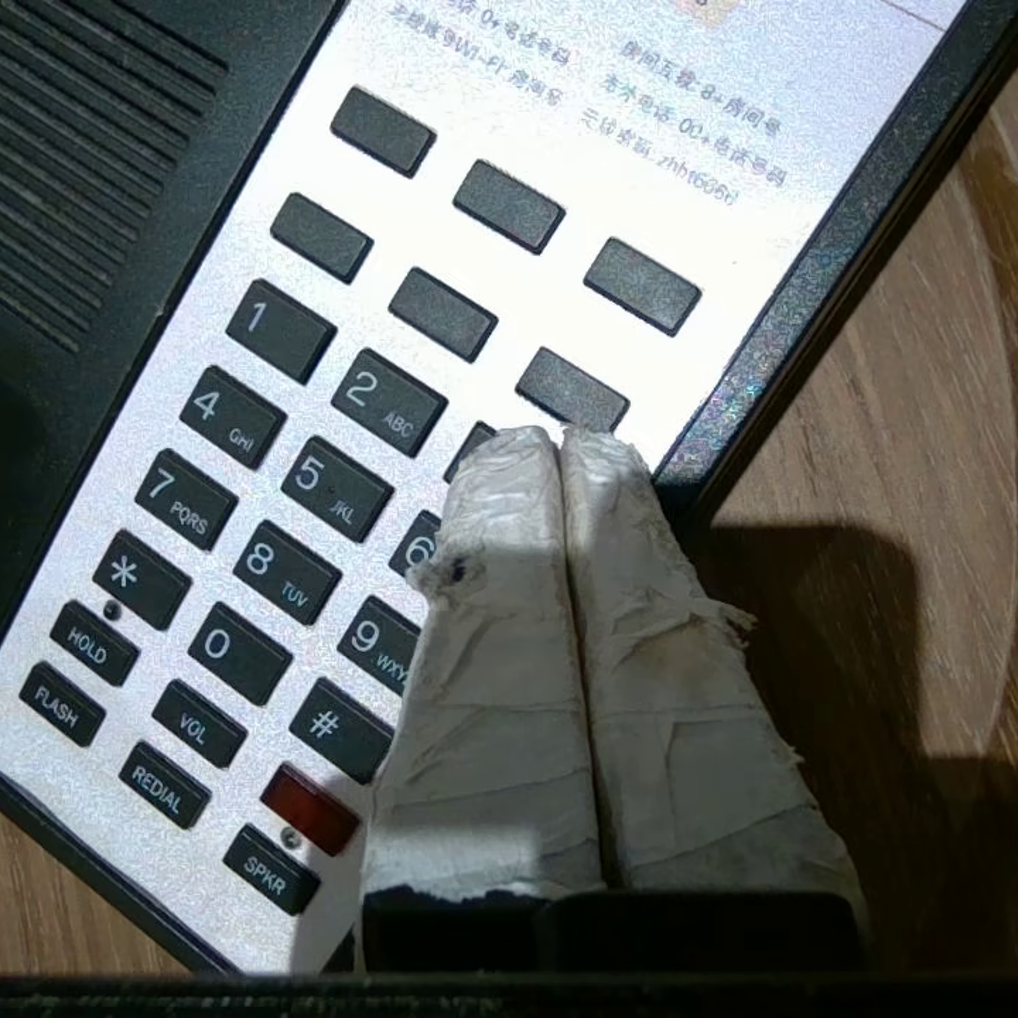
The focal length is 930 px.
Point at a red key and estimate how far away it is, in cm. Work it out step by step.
Location: (318, 815)
Endpoints: (271, 781), (349, 839)
Span in the image = sqrt((349 - 271)^2 + (839 - 781)^2) = 97 px
True span: about 1.4 cm
Distance = focal length * true span / span in the image = 930 * 1.4 / 97 = 13.4 cm
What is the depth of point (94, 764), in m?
0.144
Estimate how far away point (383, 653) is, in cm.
13.2
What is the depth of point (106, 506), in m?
0.142
